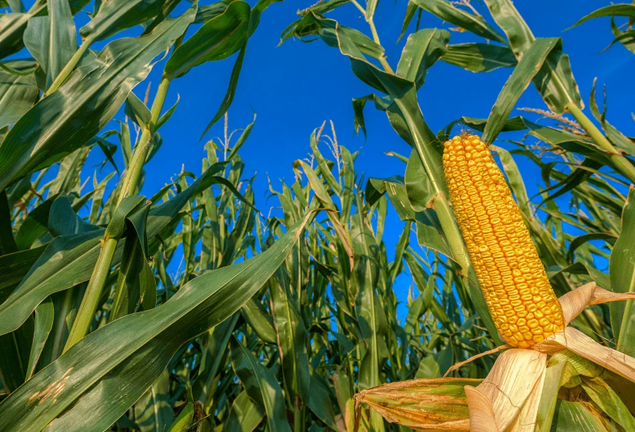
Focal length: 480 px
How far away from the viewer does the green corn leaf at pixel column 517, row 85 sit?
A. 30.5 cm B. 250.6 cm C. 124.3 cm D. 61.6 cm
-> D
